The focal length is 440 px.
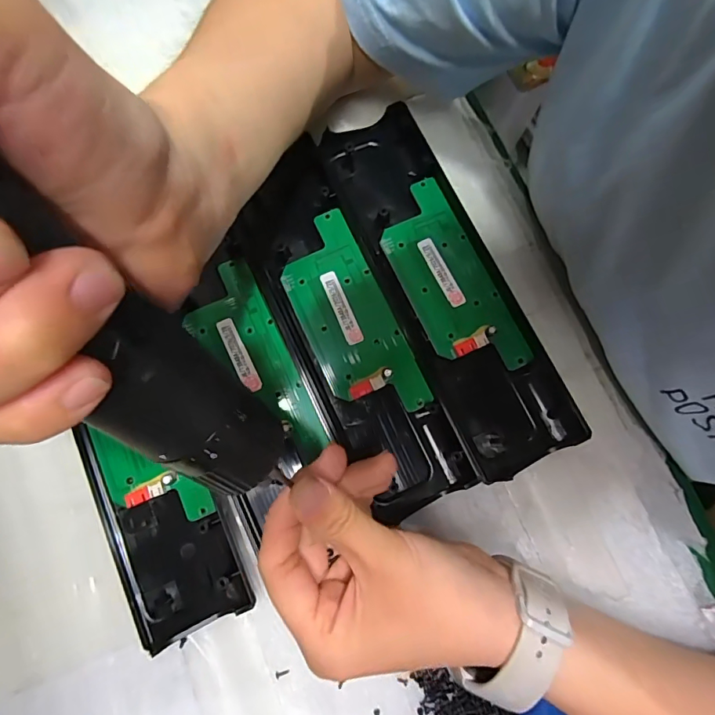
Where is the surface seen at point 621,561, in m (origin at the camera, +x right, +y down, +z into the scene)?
(0.157, 0.122, 0.264)

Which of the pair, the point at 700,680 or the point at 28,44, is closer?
the point at 28,44

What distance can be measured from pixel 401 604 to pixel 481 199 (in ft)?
0.842

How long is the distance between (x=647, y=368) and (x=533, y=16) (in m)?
0.188

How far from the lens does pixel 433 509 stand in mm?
269

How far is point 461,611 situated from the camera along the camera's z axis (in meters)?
0.178

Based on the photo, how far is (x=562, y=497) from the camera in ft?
0.899

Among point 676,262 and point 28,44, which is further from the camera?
point 676,262

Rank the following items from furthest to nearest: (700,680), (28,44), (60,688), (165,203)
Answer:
(60,688) → (700,680) → (165,203) → (28,44)

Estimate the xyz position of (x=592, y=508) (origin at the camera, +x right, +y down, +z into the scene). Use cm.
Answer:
(14.4, 9.3, 27.2)

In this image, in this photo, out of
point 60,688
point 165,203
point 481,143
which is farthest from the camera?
point 481,143

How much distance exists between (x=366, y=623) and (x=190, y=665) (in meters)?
0.136

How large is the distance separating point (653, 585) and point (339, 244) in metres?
0.279

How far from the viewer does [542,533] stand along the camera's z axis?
0.266 m

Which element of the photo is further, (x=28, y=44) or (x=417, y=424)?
(x=417, y=424)

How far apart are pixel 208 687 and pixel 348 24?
0.377 metres

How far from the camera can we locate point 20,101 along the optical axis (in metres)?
0.080

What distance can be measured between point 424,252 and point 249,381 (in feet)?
0.454

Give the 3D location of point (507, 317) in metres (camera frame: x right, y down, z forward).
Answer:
(0.095, -0.026, 0.279)

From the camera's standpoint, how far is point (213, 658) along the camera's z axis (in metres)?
0.247

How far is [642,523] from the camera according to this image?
10.54 inches

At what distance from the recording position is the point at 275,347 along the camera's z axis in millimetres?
275

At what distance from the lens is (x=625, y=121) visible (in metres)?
0.205
